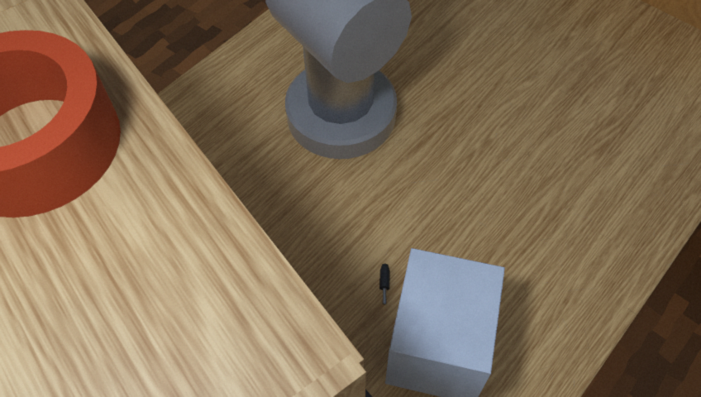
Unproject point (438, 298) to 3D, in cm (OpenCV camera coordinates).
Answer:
(7.8, 8.9, 59.8)

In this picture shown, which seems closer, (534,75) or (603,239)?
(603,239)

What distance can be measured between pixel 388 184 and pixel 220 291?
416mm

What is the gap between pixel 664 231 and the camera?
0.74m

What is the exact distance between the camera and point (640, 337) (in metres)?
1.48

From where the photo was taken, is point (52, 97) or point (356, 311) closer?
point (52, 97)

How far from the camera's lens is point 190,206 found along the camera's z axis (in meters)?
0.42

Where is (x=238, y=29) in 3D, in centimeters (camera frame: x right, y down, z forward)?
(-33.0, -49.8, 198.2)

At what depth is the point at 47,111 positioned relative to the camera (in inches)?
17.99

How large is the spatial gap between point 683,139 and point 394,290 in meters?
0.40

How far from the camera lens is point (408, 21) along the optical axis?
681 millimetres

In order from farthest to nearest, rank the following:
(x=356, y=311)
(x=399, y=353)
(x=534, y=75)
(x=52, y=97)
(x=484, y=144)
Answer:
(x=534, y=75) > (x=484, y=144) > (x=356, y=311) > (x=399, y=353) > (x=52, y=97)

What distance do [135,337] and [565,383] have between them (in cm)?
44.6

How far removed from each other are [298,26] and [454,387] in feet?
1.23

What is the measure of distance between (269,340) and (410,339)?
0.23 m

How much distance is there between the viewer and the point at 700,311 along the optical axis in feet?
4.94

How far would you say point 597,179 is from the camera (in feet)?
2.56

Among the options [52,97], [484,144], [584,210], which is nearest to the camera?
[52,97]

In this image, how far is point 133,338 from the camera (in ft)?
1.22

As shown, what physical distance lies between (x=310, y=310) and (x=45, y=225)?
0.17 meters

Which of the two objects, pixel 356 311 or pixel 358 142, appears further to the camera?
pixel 358 142

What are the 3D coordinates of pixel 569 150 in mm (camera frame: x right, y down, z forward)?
(261, -57, 802)

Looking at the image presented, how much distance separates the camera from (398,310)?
592 mm
